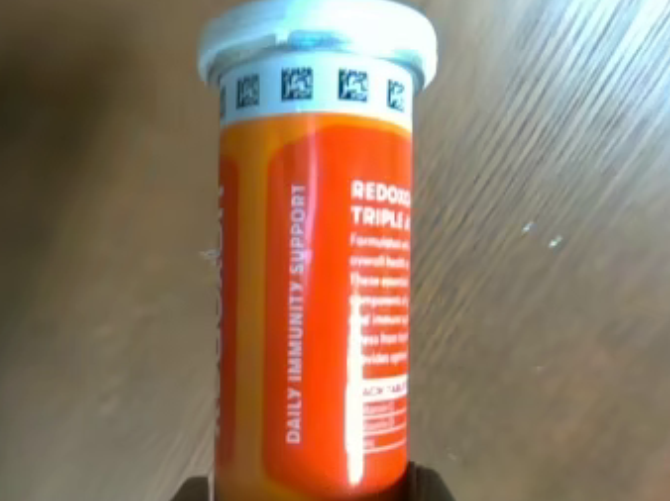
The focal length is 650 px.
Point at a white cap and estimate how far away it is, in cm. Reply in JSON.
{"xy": [355, 22], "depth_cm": 7.8}
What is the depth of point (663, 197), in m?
0.175
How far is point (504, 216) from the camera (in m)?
0.170
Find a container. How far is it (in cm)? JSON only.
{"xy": [316, 58], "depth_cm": 7.8}
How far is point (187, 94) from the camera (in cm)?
14.5
